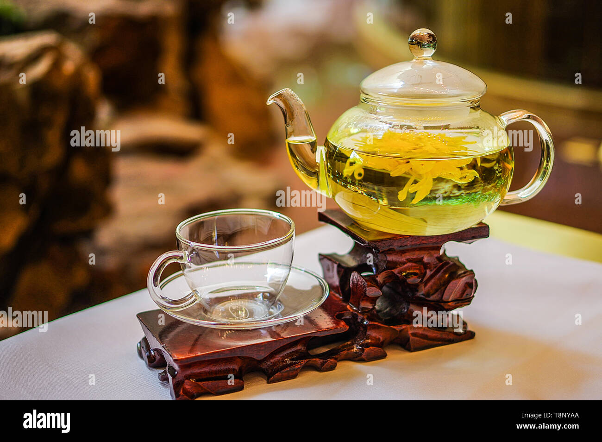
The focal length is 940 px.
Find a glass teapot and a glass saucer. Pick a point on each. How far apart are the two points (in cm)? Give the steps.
Glass teapot: at (414, 148), depth ~ 60.6 cm
Glass saucer: at (281, 313), depth ~ 62.2 cm
Difference across the image ~ 13.8 cm
Depth difference = 62.2 - 60.6 = 1.6 cm
Straight-line distance = sqrt(difference across the image**2 + depth difference**2) = sqrt(13.8**2 + 1.6**2) = 13.9 cm
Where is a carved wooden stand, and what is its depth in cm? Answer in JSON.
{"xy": [337, 323], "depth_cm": 61.8}
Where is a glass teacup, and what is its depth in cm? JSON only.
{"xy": [230, 263], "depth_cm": 61.0}
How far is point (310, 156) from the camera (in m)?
0.670
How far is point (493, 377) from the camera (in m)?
0.614
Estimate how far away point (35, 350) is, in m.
0.644
